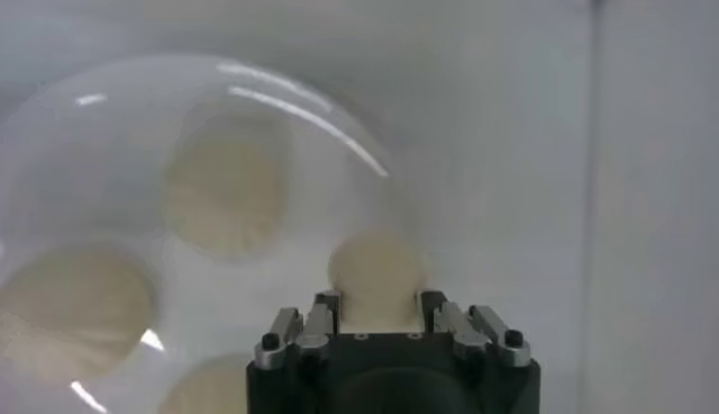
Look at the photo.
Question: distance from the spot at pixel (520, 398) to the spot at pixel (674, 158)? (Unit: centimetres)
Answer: I'd say 26.9 cm.

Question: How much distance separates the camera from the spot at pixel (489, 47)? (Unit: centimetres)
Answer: It's roughly 35.4 cm from the lens.

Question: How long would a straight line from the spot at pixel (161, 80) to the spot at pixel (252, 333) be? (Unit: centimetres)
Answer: That's roughly 19.7 cm.

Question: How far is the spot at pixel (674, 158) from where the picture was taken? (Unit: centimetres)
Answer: 29.0 cm, roughly.

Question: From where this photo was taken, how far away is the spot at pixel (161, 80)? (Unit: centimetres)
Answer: Looks like 26.4 cm.

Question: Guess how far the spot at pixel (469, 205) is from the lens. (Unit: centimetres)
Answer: 35.3 cm, roughly.

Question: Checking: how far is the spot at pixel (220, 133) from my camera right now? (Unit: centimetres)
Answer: Depth: 27.5 cm.

